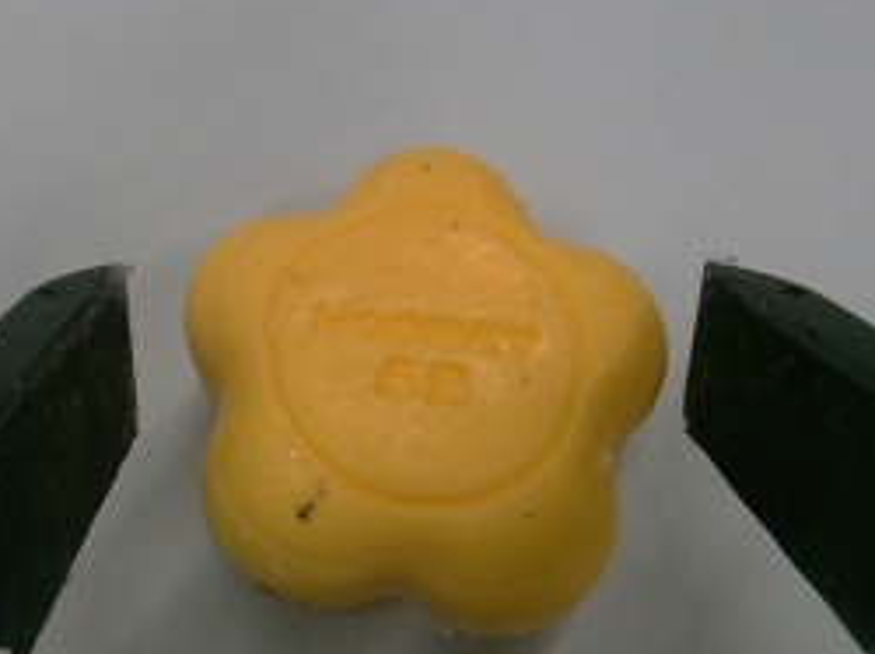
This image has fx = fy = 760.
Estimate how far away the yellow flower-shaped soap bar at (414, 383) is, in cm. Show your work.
Real size ≈ 5.8 cm
Edge pixels: (189, 346), (638, 421)
Apparent size = √((638 - 189)² + (421 - 346)²) = 455 px
Depth = focal length · real size / apparent size = 760 · 5.8 / 455 = 9.7 cm
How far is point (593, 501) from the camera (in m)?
0.088
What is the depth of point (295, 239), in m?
0.101
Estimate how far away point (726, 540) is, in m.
0.115
